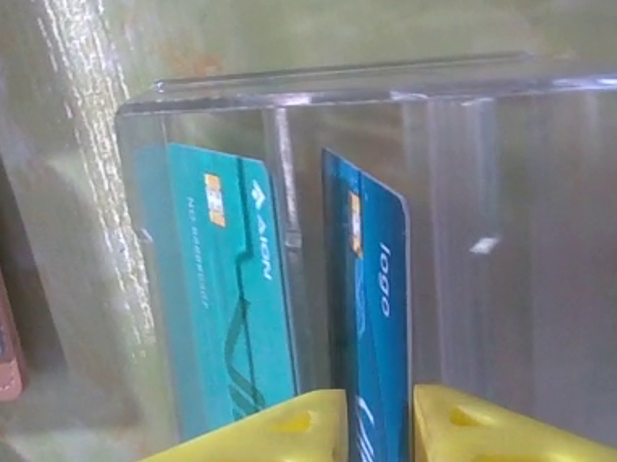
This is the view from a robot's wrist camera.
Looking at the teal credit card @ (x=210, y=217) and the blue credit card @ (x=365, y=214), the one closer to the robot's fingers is the blue credit card.
